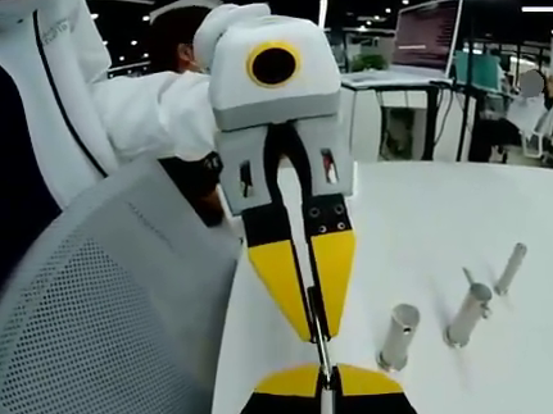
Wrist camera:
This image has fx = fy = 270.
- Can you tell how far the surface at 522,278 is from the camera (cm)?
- 21.6 centimeters from the camera.
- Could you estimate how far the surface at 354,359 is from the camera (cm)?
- About 19.1 centimeters from the camera.
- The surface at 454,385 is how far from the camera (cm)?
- Maybe 14.6 centimeters.
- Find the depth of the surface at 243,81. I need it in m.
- 0.136 meters or so.
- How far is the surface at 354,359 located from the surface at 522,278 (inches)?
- Roughly 9.1 inches in a straight line.
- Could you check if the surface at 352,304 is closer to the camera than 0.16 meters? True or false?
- False.
